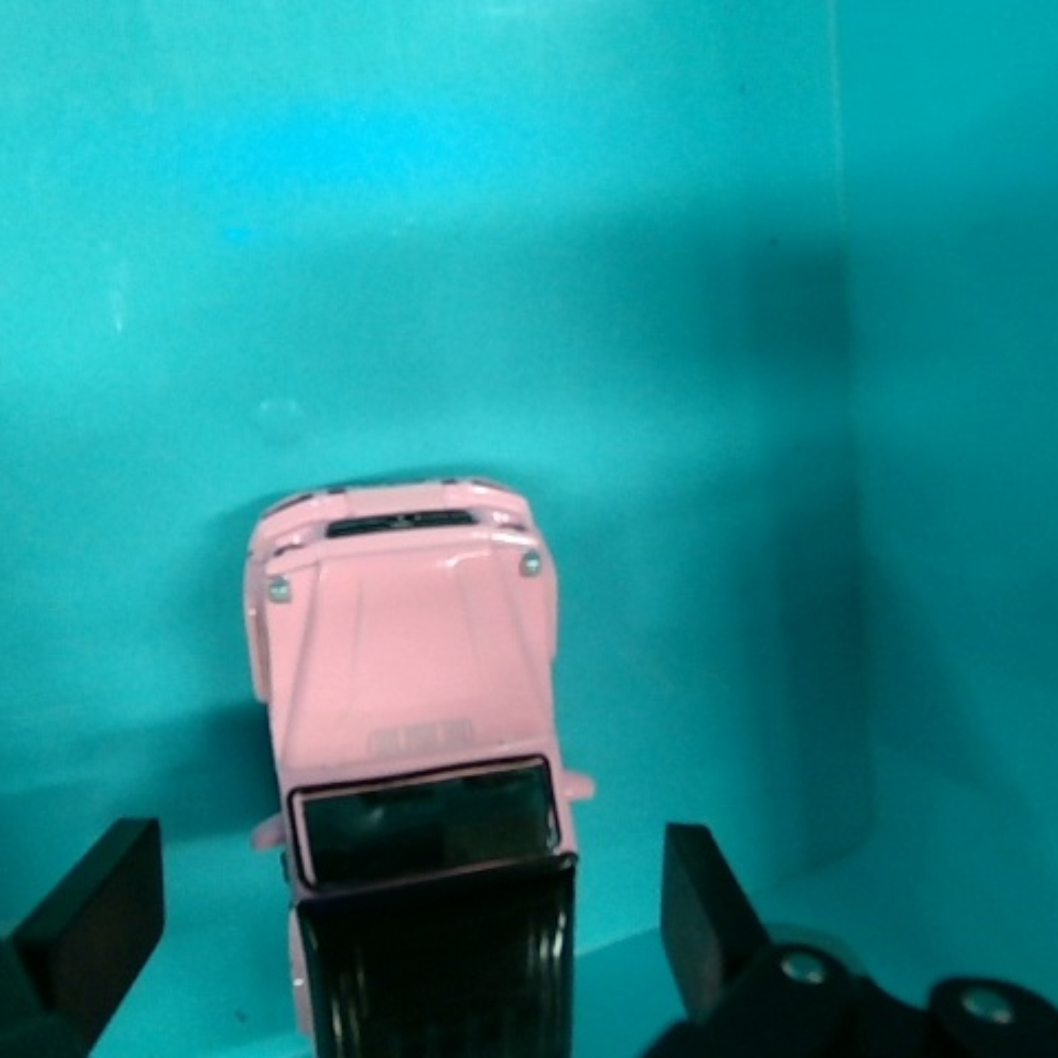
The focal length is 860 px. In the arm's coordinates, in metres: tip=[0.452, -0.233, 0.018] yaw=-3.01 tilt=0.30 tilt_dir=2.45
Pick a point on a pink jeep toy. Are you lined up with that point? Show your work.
Pink jeep toy: at (400, 600)
Going straight down, the gripper lands at: (421, 842)
Offset right in the image ≈ -0.002 m
Offset up in the image ≈ 0.051 m
Image right, in the arm's axes = (cos(yaw), sin(yaw)) = (cos(-3.01), sin(-3.01)) = (-0.991, -0.131)
Image up, in the arm's axes = (-sin(yaw), cos(yaw)) = (0.131, -0.991)
Move = offset right * image right + offset up * image up = -0.002 * (-0.991, -0.131) + 0.051 * (0.131, -0.991) = (0.009, -0.050) m
New position = tip + move = (0.452, -0.233) + (0.009, -0.050) = (0.461, -0.283) m
Distance to move = sqrt(0.009^2 + (-0.050)^2) = 0.051 m
Lined up (within 0.02 m)? 0.051 >= 0.02, so no
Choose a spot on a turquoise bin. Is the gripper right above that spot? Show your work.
Turquoise bin: at (792, 287)
Going straight down, the gripper lands at: (421, 842)
Offset right in the image ≈ 0.082 m
Offset up in the image ≈ 0.099 m
Image right, in the arm's axes = (cos(yaw), sin(yaw)) = (cos(-3.01), sin(-3.01)) = (-0.991, -0.131)
Image up, in the arm's axes = (-sin(yaw), cos(yaw)) = (0.131, -0.991)
Move = offset right * image right + offset up * image up = 0.082 * (-0.991, -0.131) + 0.099 * (0.131, -0.991) = (-0.068, -0.109) m
New position = tip + move = (0.452, -0.233) + (-0.068, -0.109) = (0.384, -0.342) m
Distance to move = sqrt((-0.068)^2 + (-0.109)^2) = 0.128 m
Lined up (within 0.02 m)? 0.128 >= 0.02, so no
